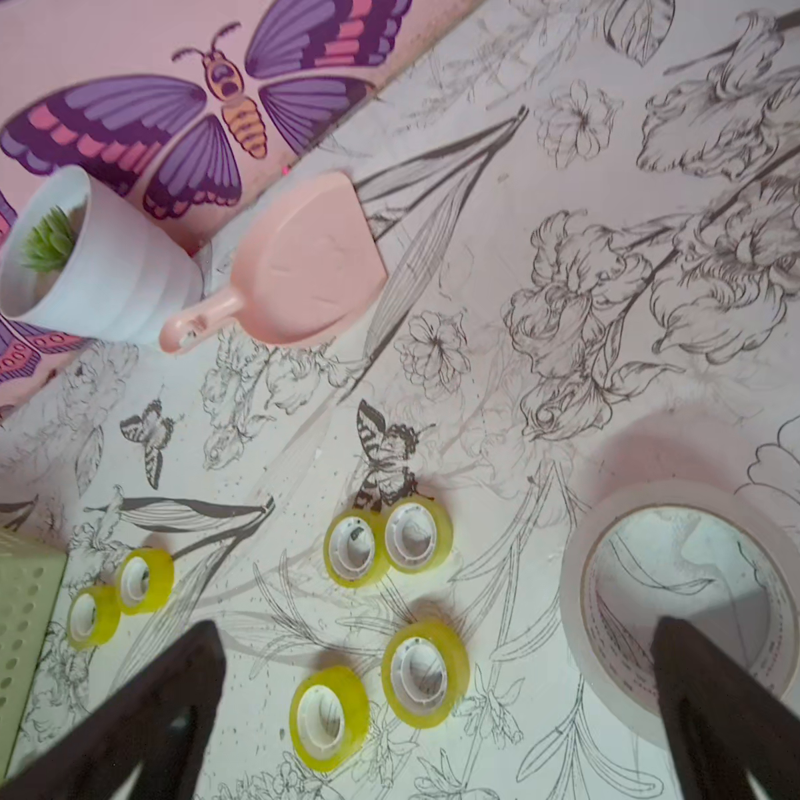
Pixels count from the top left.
Query: What's the minimum gripper opening that fits around the tape at pixel (427, 659), in inches? Return JSON.
Result: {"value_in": 1.9}
Query: Find the depth of the tape at pixel (427, 659). Measure in inches. Return JSON.
Result: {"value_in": 10.7}
